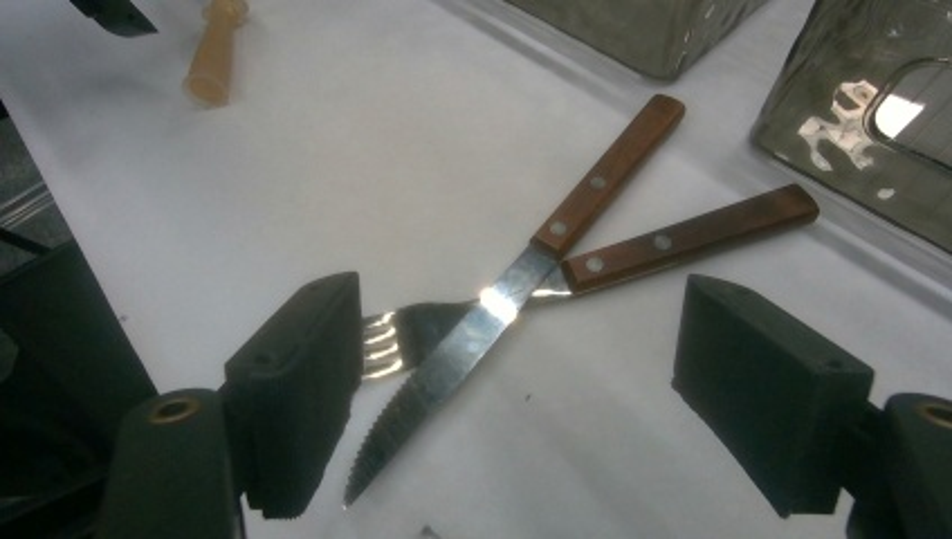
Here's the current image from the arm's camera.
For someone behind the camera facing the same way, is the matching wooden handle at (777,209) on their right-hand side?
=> Yes
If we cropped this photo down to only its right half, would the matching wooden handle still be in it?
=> Yes
